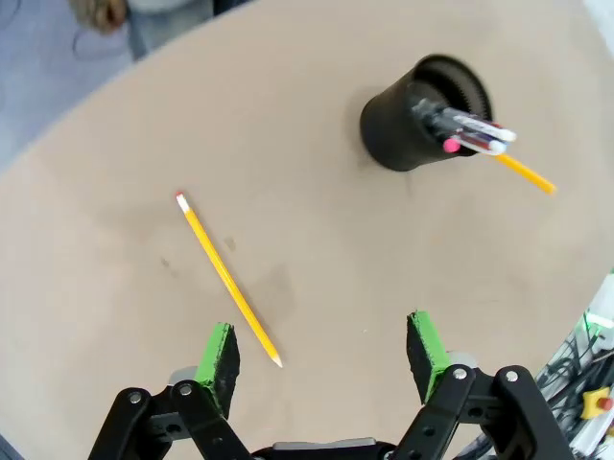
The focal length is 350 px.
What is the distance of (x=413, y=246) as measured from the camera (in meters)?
0.333

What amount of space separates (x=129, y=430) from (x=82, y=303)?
0.783ft

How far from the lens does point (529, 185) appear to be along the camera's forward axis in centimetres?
37.2

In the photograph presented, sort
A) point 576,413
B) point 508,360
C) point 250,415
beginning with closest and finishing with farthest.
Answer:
point 250,415
point 508,360
point 576,413

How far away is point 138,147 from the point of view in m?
0.269

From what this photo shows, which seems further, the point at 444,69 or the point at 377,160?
the point at 377,160

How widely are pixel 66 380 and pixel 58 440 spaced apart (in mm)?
87

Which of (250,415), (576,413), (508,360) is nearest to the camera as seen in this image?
(250,415)

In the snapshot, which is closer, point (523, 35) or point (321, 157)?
point (321, 157)

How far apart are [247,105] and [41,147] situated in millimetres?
197

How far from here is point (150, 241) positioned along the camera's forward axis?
10.83 inches

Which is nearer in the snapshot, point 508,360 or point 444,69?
point 444,69

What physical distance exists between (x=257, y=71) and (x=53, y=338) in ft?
1.034

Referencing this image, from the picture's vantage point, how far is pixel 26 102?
936mm

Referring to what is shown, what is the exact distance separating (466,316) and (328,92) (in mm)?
281

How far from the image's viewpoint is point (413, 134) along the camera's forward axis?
0.807 ft

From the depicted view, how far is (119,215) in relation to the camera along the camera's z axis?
26.7cm

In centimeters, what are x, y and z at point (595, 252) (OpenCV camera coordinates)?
(46.8, 2.9, 42.3)

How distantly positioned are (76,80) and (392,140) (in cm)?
126.0

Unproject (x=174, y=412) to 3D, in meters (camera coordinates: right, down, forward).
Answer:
(-0.039, 0.053, 0.088)

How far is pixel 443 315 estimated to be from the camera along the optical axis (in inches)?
13.69

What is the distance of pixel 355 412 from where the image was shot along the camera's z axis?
1.085 ft

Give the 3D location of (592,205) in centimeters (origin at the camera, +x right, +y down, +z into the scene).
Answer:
(45.2, -4.6, 41.4)
